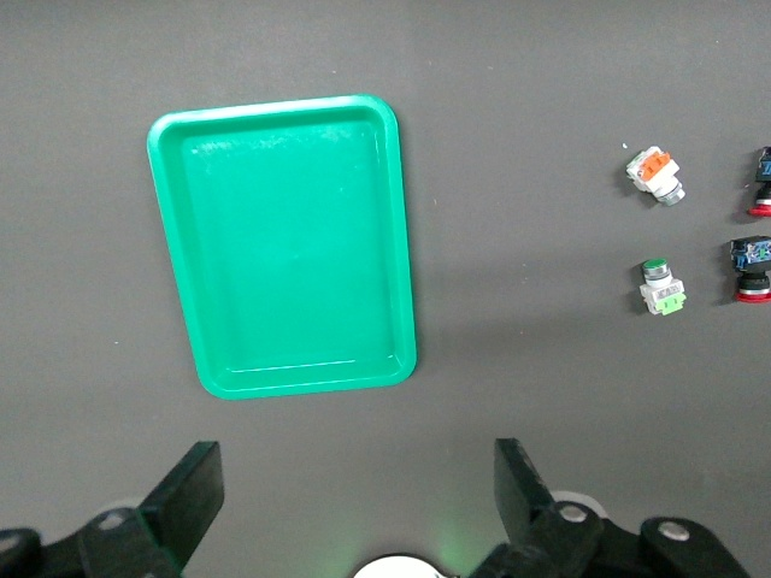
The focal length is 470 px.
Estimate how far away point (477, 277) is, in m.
0.561
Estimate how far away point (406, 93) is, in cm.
50.1
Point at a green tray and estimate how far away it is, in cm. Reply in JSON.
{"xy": [282, 193], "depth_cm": 52.7}
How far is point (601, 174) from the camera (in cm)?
53.1
